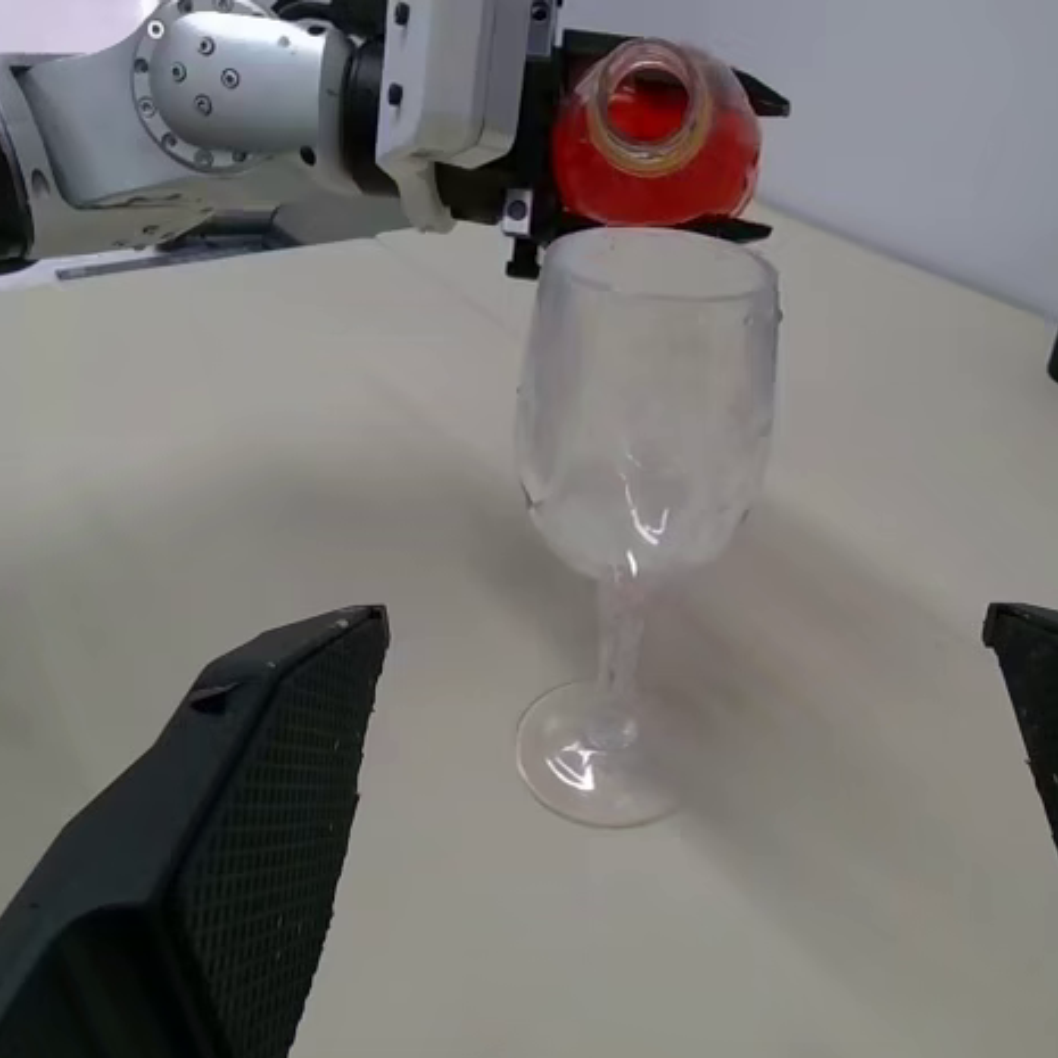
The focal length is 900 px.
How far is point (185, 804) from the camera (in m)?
0.063
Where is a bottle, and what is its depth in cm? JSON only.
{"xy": [656, 137], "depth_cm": 26.4}
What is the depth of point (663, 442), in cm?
23.1
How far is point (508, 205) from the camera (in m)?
0.294
